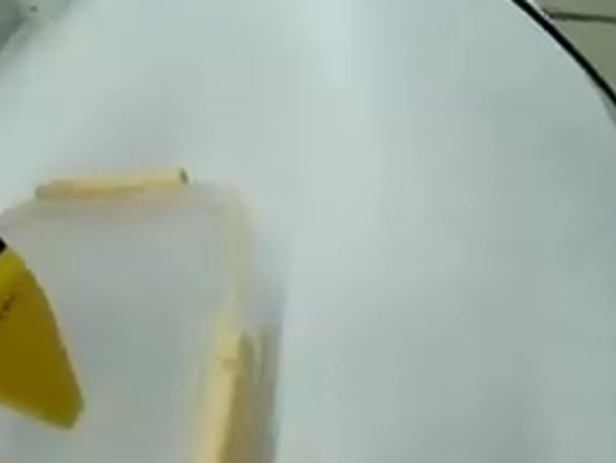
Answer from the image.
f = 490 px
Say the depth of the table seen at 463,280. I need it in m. Looks like 0.207 m.
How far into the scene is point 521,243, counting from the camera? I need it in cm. It's 21.4 cm away.
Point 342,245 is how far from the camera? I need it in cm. Looks like 22.5 cm.
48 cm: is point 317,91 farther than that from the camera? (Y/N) N.
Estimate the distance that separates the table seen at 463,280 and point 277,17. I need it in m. ~0.248 m
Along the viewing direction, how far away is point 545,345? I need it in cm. Around 18.5 cm.
